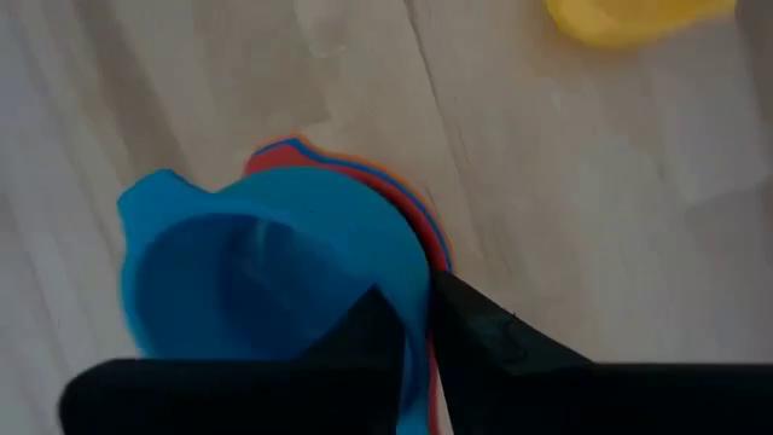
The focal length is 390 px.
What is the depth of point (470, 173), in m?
0.171
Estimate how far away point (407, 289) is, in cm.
8.9
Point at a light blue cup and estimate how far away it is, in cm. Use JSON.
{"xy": [256, 257], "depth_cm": 11.9}
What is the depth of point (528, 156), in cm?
17.0
